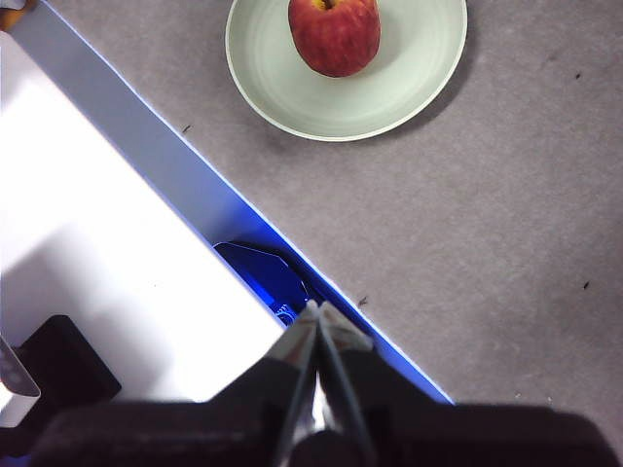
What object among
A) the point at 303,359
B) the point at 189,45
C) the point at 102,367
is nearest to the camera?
the point at 303,359

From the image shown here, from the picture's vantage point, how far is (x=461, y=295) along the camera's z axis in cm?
33.6

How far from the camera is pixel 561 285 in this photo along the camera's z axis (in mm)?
326

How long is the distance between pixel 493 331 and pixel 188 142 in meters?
0.30

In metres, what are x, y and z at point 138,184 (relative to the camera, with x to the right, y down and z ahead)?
(-0.162, -0.043, 0.394)

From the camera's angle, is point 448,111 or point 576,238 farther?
point 448,111

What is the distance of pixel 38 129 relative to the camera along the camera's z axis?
42.1cm

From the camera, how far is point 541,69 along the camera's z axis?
14.09 inches

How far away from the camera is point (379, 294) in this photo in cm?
34.6

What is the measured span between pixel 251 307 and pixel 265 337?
26mm

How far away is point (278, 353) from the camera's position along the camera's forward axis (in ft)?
0.32

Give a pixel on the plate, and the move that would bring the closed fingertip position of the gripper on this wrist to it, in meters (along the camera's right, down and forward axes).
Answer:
(408,84), offset (0.075, -0.150, 0.234)

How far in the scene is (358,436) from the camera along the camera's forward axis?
0.256ft

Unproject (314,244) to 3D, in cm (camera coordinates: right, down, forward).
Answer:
(-0.4, 1.0, 36.1)

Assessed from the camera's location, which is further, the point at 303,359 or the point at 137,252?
the point at 137,252

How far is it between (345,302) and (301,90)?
18.9 centimetres

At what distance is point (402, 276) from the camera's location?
346mm

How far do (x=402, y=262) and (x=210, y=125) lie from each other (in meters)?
0.21
